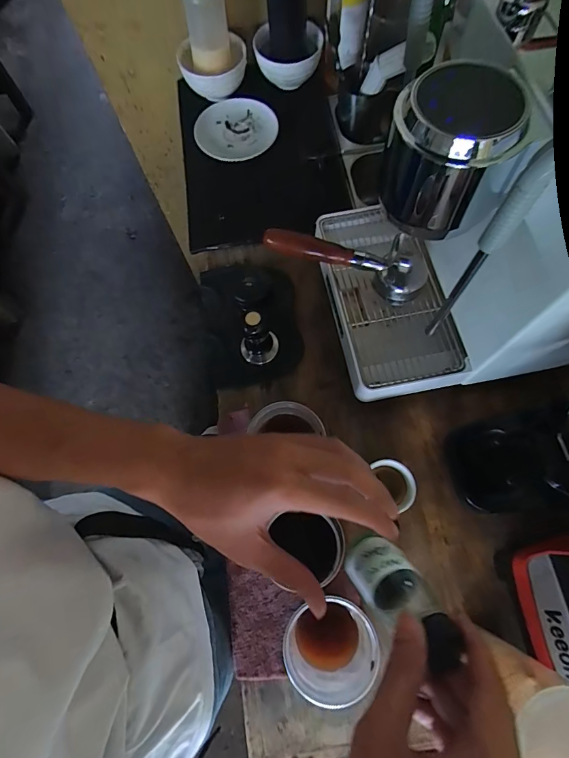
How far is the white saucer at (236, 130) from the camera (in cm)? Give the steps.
Edges: (193, 131), (278, 131)
Real size ≈ 16.2 cm
Apparent size = 278 − 193 = 85 px
Focal length ≈ 390 px
Distance = focal length × real size ÷ apparent size = 390 × 16.2 ÷ 85 = 74.3 cm
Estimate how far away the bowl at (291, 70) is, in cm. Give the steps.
Edges: (252, 48), (323, 48)
Real size ≈ 13.8 cm
Apparent size = 323 − 252 = 71 px
Distance = focal length × real size ÷ apparent size = 390 × 13.8 ÷ 71 = 75.8 cm
